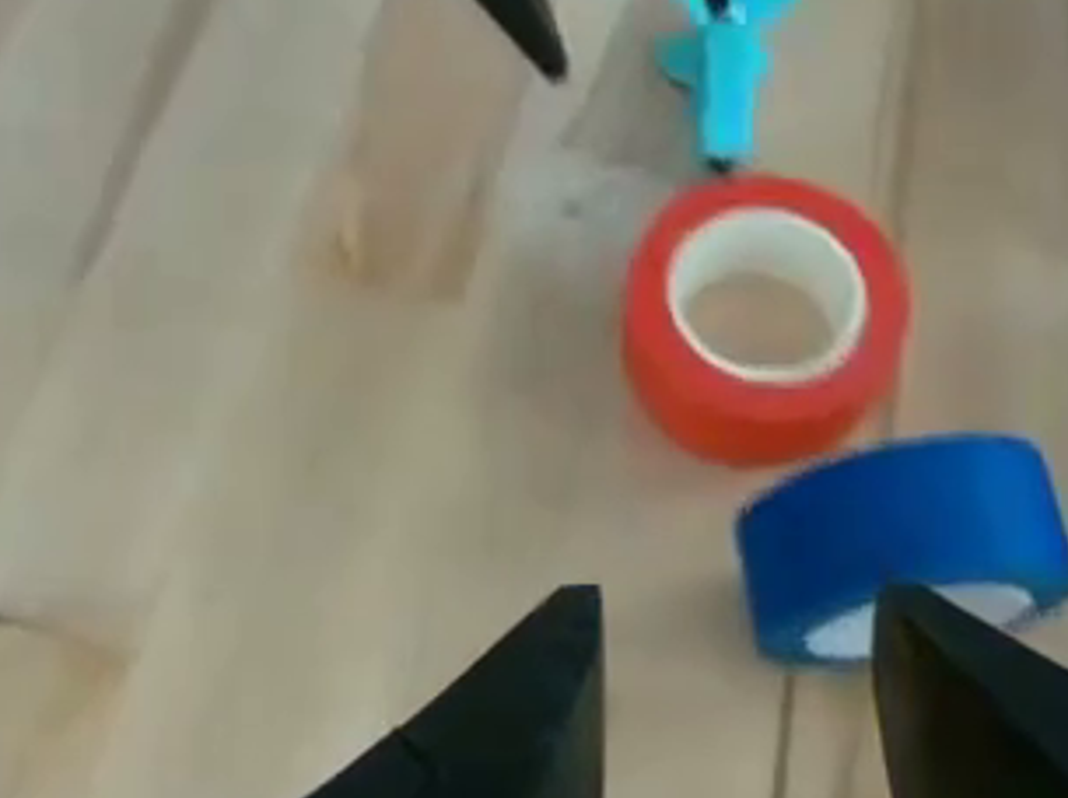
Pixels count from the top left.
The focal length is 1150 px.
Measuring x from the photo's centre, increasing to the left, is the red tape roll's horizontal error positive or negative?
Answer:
negative
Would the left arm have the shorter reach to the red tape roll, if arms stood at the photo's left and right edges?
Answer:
no
